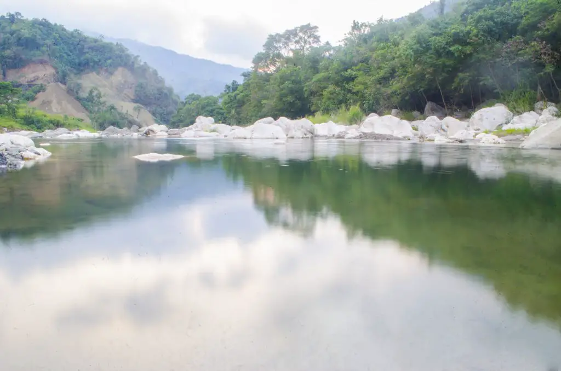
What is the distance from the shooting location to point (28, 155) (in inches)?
479

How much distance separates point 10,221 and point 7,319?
268cm

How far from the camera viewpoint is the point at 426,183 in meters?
7.48

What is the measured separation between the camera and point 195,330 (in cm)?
233

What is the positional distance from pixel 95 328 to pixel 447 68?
26884 mm

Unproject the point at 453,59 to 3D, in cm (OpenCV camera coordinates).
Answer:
(1010, -738, 2494)

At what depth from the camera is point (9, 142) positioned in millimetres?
12969

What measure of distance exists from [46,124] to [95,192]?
56.6 m

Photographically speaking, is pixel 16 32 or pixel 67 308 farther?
pixel 16 32

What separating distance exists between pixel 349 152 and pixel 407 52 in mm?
14707

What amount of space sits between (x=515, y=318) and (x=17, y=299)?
10.1 feet

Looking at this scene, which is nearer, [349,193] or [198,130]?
[349,193]

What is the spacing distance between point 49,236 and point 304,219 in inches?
103

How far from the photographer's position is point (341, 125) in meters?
32.6

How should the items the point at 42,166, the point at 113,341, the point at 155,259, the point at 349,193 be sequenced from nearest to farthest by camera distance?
the point at 113,341
the point at 155,259
the point at 349,193
the point at 42,166

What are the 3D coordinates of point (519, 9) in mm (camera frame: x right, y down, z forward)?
(12722, -9392, 22750)

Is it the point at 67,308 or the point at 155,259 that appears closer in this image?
the point at 67,308

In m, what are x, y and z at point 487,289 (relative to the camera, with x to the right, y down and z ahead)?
(1.41, 0.71, 2.91)

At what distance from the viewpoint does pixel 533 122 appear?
64.3ft

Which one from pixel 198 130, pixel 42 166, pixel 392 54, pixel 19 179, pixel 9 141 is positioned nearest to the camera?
pixel 19 179

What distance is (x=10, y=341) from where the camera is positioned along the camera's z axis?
88.3 inches

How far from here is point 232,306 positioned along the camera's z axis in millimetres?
2637

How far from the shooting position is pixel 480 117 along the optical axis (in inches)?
870
